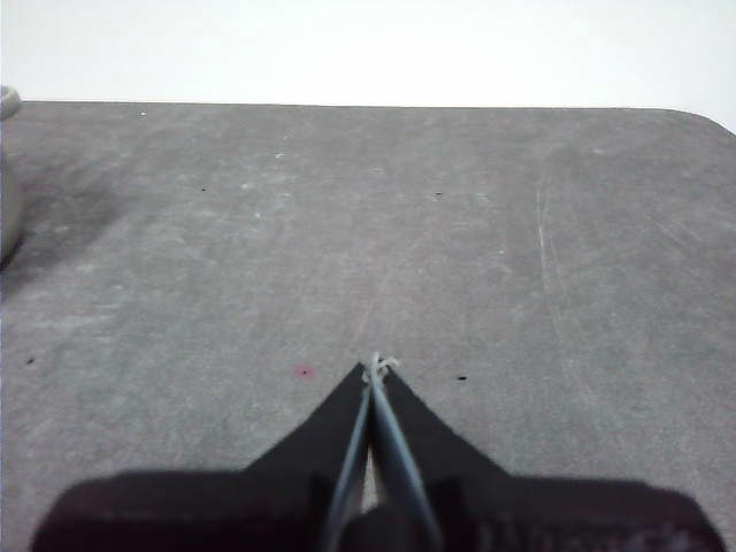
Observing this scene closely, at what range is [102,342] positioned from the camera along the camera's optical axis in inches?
12.36

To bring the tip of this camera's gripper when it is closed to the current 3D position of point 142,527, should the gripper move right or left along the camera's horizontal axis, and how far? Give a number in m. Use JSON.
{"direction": "left", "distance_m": 0.024}

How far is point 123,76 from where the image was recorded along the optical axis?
71.2 centimetres

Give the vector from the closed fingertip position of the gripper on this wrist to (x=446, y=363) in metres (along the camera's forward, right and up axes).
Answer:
(0.168, 0.041, -0.026)

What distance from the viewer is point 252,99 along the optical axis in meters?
0.722

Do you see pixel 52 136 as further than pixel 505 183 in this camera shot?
Yes

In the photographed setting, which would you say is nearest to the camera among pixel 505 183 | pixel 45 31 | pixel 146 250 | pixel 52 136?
pixel 146 250

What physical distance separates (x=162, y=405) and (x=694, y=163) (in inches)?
22.35

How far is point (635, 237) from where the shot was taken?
0.427m

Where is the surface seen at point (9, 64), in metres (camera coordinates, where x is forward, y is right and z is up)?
(0.706, -0.502, 0.287)

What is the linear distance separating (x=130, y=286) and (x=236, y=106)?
42.9 cm

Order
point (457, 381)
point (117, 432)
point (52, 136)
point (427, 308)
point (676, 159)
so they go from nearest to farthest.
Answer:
point (117, 432) < point (457, 381) < point (427, 308) < point (676, 159) < point (52, 136)

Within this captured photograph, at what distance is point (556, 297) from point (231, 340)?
21.7cm

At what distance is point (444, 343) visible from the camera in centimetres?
31.7

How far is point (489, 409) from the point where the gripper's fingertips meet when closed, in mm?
159

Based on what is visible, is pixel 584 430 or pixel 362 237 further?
pixel 362 237

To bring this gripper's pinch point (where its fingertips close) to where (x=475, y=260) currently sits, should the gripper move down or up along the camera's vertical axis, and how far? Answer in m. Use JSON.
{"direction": "up", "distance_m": 0.037}

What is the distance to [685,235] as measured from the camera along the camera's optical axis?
431 mm

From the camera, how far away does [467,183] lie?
0.512m

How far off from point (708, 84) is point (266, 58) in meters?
0.585

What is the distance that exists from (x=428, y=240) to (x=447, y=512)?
1.193 ft

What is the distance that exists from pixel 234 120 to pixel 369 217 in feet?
1.038

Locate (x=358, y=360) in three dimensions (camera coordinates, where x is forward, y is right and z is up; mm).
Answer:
(304, -11, -51)

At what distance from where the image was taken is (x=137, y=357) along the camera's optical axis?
0.304 meters

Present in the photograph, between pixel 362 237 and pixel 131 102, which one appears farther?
pixel 131 102

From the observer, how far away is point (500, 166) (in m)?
0.550

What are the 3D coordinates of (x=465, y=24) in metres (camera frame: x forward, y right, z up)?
(0.655, 0.110, 0.314)
